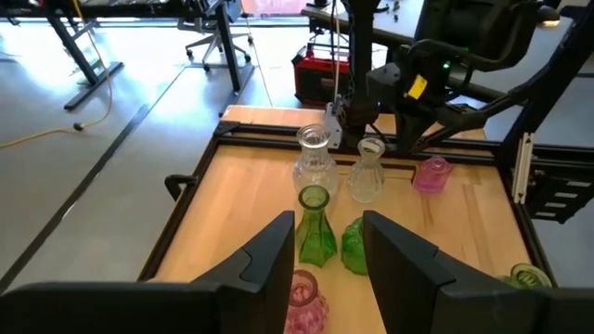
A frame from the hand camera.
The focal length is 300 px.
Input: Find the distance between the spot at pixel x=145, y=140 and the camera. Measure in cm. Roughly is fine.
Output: I'd say 218 cm.
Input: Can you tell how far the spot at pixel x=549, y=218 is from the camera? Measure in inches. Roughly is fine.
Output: Around 31 in.
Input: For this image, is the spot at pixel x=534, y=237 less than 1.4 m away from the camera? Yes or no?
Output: Yes.
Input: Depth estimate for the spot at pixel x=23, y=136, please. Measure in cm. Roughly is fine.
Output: The camera is 228 cm from the spot at pixel x=23, y=136.
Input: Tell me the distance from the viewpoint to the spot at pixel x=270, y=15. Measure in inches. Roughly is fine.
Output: It's about 126 in away.
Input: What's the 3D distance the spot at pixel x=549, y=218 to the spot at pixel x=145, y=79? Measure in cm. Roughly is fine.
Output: Estimated: 301 cm.
